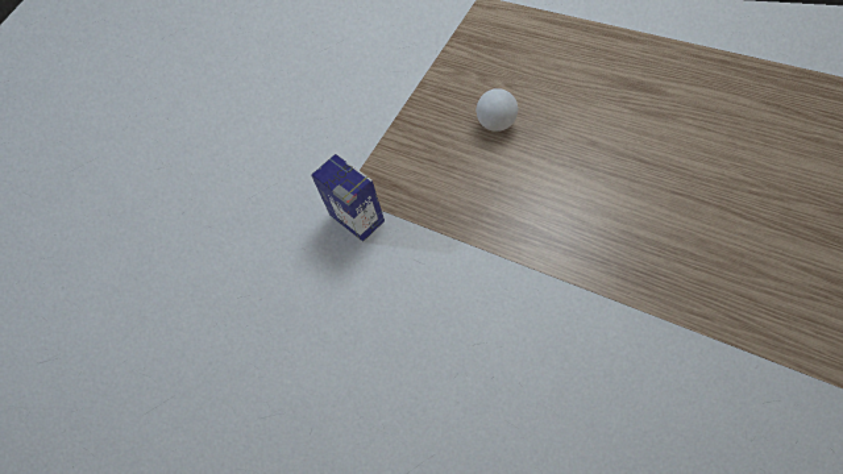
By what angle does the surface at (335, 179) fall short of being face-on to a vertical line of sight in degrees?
0
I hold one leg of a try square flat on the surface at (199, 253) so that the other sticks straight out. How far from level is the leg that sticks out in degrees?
90
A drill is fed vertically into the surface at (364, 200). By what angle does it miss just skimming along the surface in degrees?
0
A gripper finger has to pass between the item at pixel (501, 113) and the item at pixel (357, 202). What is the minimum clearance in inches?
5.2
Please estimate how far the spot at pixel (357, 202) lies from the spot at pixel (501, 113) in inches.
6.5
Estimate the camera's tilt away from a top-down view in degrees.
31
